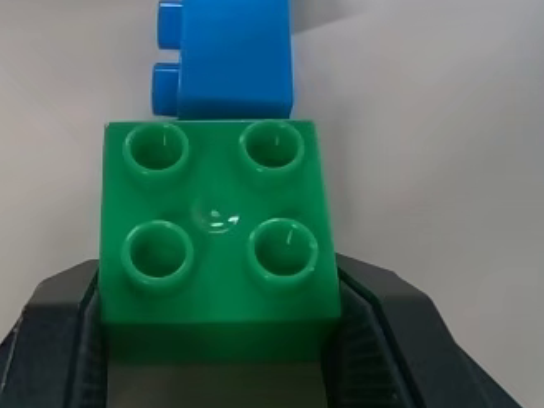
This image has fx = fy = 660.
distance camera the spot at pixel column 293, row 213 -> 8.7 cm
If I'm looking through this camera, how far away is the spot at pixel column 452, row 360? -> 6.9 cm
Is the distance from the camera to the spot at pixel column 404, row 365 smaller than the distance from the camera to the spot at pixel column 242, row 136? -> Yes
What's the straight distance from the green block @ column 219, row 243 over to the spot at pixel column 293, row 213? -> 1.1 cm
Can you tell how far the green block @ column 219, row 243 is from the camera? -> 8.3 cm
